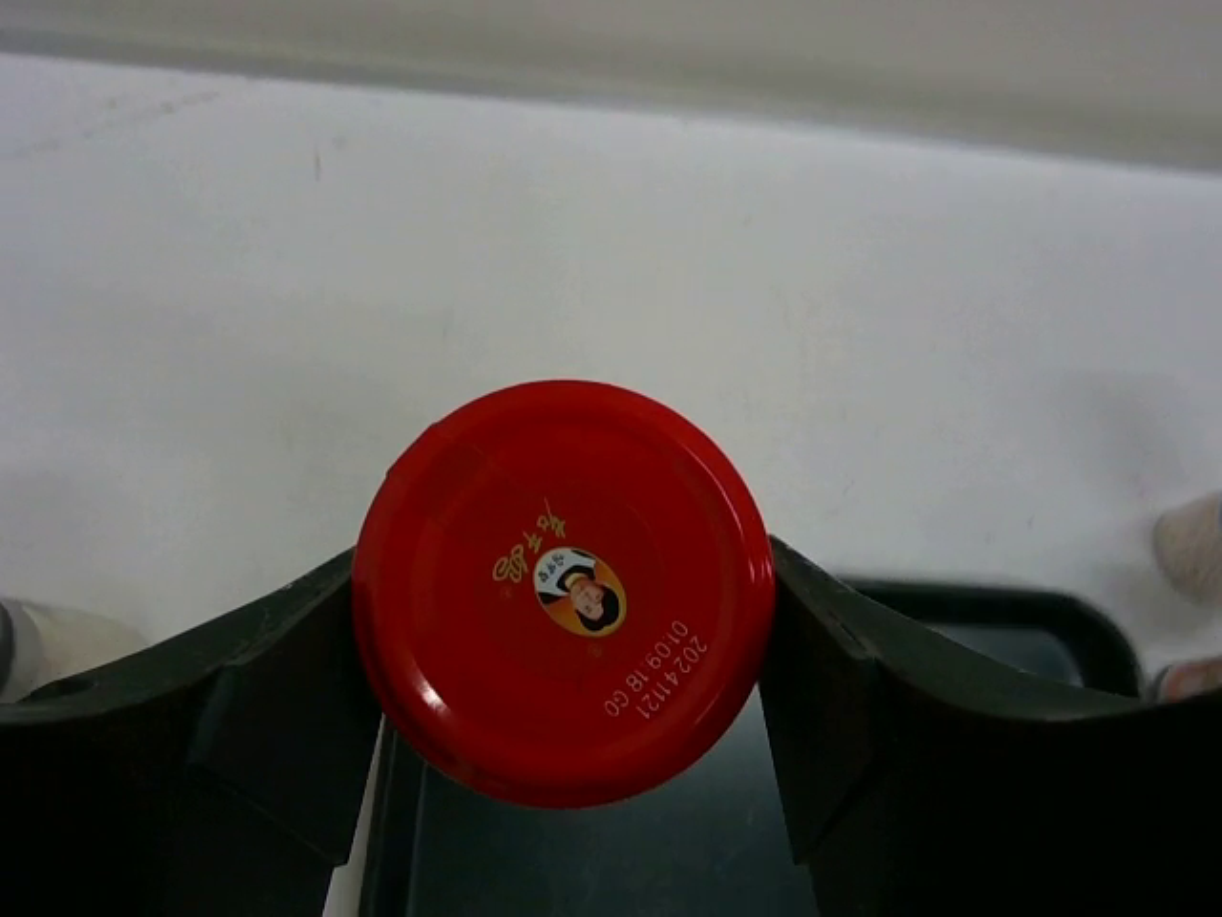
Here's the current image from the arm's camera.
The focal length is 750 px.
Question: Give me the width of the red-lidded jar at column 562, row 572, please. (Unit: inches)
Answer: 2.6 inches

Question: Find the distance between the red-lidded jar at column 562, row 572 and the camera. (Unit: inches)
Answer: 4.6 inches

